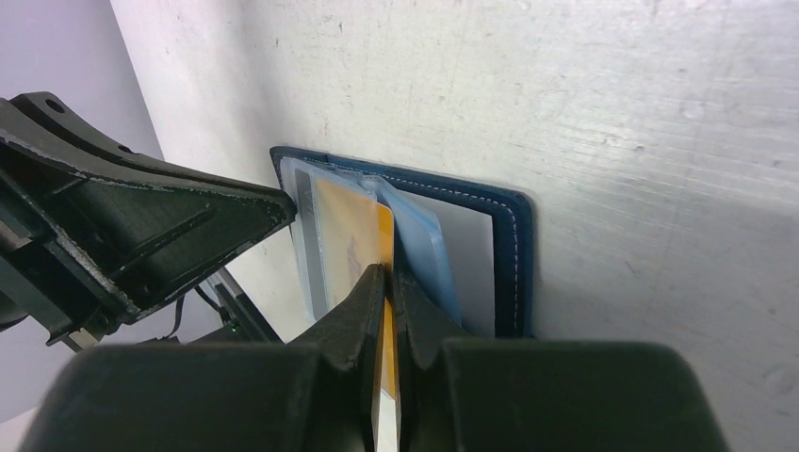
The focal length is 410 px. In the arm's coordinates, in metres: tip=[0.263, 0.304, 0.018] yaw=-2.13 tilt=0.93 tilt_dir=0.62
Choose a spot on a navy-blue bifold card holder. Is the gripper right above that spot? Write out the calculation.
Navy-blue bifold card holder: at (495, 201)
Where the gripper would land: (411, 263)
Offset right in the image ≈ 0.036 m
Offset up in the image ≈ 0.044 m
Image right, in the arm's axes = (cos(yaw), sin(yaw)) = (cos(-2.13), sin(-2.13)) = (-0.531, -0.848)
Image up, in the arm's axes = (-sin(yaw), cos(yaw)) = (0.848, -0.531)
Move = offset right · image right + offset up · image up = 0.036 · (-0.531, -0.848) + 0.044 · (0.848, -0.531) = (0.018, -0.054) m
Goal = tip + move = (0.263, 0.304) + (0.018, -0.054) = (0.281, 0.250) m
Length of the move = √(0.018² + (-0.054)²) = 0.057 m
Lined up (within 0.02 m)? 0.057 ≥ 0.02, so no
